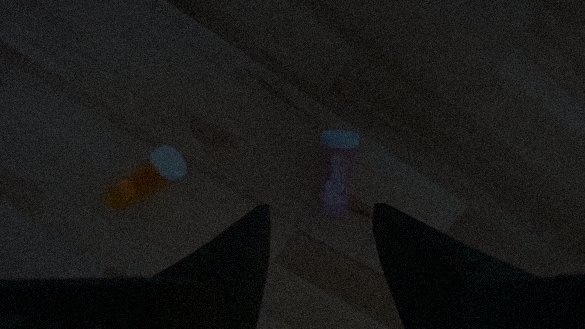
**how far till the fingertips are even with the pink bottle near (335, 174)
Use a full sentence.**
Looking down the gripper's axis, the fingertips are behind the pink bottle near (335, 174) by 113 millimeters.

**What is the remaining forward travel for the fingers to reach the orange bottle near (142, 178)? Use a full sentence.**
Looking down the gripper's axis, the fingertips are behind the orange bottle near (142, 178) by 114 millimeters.

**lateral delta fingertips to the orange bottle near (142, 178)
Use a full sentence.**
Measured left/right from the fingertips, the orange bottle near (142, 178) sits 133 millimeters to the left.

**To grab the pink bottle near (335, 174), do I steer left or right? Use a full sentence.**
To bring the tool in line with the pink bottle near (335, 174), nudge it right.

